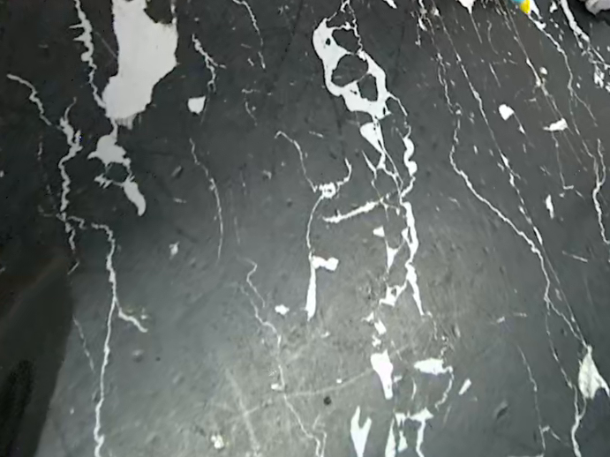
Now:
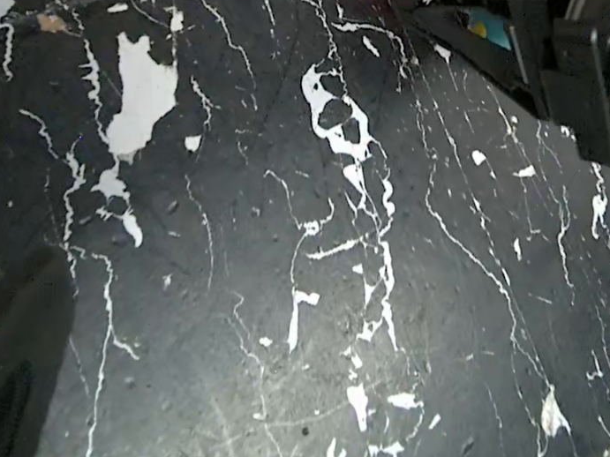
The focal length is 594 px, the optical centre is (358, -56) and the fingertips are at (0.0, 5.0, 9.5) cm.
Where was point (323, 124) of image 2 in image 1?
[337, 81]
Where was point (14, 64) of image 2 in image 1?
out of view
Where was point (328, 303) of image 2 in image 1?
[348, 267]
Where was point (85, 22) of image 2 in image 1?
out of view
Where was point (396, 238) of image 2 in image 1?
[419, 198]
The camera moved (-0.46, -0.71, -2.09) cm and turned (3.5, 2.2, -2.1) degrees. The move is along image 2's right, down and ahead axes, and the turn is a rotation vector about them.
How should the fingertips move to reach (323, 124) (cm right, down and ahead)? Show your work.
Same point in image 1: (337, 81)
Lens distortion: small
With the camera's turn undone = (337, 81) rotated by (-3.5, -2.2, 2.1) degrees = (308, 119)
Disparity in x = 308 − 323 = -15 px
Pixels from centre = 308 − 358 = -50 px
Depth = (focal length × move right − pixels from centre × move ahead) ÷ disparity = (594 × (-0.46) − (-50) × (-2.09)) ÷ (-15) = (-273.24 − 104.5) ÷ (-15) = -377.74 ÷ (-15) = 25.2 cm
Right of the camera ≈ -1.5 cm
Down from the camera ≈ 7.2 cm
From the fingertips = (right, down, depth) − fingertips = (-1.5, 7.2, 25.2) − (0.0, 5.0, 9.5) = (-1.5, 2.2, 15.7) cm
Between the fingers? no
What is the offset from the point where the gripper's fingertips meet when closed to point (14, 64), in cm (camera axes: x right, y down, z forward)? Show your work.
Same point in image 1: out of view, so can't triangulate
Estimated depth ≈ 20.5 cm
Right of the camera ≈ -11.9 cm
Down from the camera ≈ 3.9 cm
From the fingertips = (right, down, depth) − fingertips = (-11.9, 3.9, 20.5) − (0.0, 5.0, 9.5) = (-11.9, -1.1, 11.0) cm
Between the fingers? no
